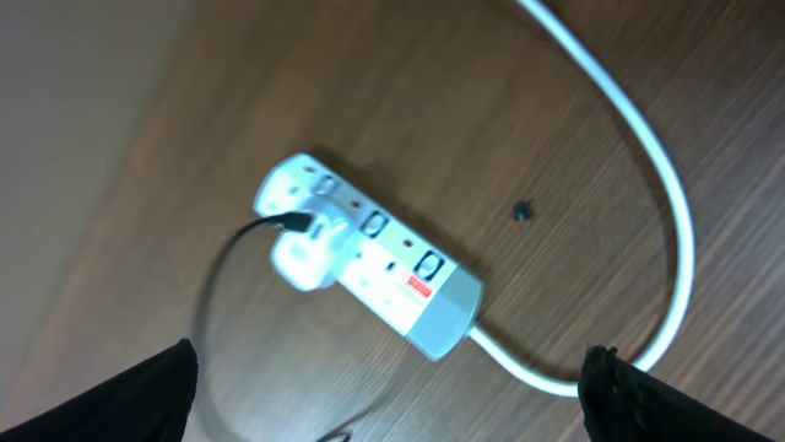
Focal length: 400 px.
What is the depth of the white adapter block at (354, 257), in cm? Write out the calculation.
True size: about 20.9 cm
Opposite edges: (260, 189), (462, 337)
Size in the image = sqrt((462 - 260)^2 + (337 - 189)^2) = 250 px
Distance = focal length * true size / size in the image = 400 * 20.9 / 250 = 33.4 cm
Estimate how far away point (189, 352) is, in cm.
9.2
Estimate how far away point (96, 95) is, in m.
0.480
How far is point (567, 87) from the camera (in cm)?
29.0
